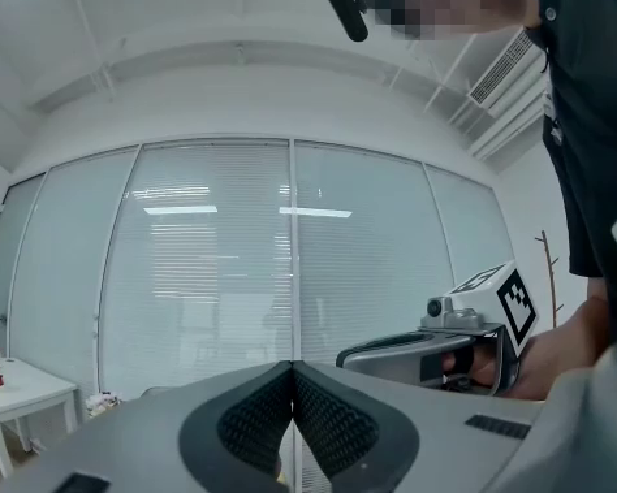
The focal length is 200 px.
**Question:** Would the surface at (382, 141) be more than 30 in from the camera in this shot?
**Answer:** Yes.

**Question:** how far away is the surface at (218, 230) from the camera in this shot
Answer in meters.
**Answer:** 0.993 m.

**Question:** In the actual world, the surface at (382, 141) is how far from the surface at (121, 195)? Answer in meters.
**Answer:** 1.923 m.

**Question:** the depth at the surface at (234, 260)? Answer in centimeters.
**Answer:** 95.9 cm.

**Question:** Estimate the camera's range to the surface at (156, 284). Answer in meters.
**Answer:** 0.833 m.

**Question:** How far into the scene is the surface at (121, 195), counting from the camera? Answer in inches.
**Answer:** 36.3 in.

